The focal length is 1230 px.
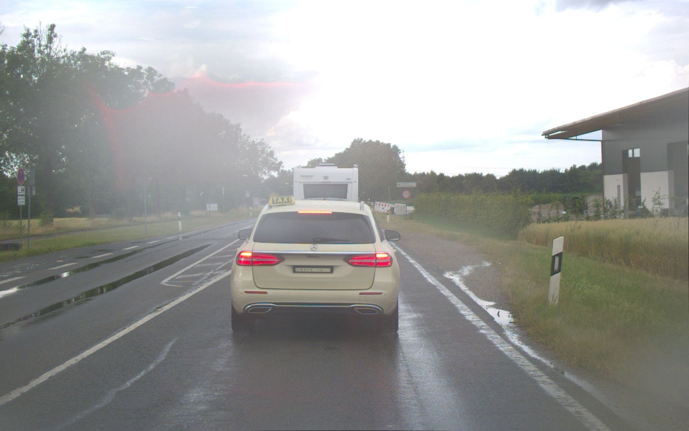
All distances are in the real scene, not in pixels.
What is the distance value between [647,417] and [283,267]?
16.5 ft

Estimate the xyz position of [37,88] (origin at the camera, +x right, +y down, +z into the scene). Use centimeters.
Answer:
(-1526, -611, 6155)

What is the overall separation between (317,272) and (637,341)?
329cm

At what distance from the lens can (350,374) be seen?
414 inches

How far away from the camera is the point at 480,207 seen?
70.2 metres

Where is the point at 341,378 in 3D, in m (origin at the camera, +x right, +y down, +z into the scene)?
(0.00, 1.39, 10.28)

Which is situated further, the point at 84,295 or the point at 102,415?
the point at 84,295

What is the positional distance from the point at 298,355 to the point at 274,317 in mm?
510

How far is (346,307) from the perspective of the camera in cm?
1238

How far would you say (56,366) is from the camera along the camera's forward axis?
11.1 meters

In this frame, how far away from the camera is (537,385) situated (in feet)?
32.1

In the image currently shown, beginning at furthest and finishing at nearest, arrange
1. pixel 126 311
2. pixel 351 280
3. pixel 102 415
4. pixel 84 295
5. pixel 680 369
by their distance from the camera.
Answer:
pixel 84 295 > pixel 126 311 > pixel 351 280 > pixel 680 369 > pixel 102 415

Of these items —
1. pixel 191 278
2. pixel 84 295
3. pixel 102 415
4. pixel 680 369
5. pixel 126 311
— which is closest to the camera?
pixel 102 415

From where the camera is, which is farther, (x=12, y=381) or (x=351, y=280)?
(x=351, y=280)

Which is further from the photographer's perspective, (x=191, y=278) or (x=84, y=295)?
(x=191, y=278)

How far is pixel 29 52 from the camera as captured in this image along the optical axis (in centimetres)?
6498

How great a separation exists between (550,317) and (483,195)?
5425cm

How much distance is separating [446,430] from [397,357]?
4.20 metres

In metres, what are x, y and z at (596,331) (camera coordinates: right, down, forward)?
(2.54, 1.19, 12.28)

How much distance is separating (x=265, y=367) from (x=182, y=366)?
0.79 metres

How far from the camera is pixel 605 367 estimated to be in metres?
10.5

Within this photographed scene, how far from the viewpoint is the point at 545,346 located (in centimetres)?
1241

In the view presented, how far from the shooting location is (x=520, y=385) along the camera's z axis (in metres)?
9.92
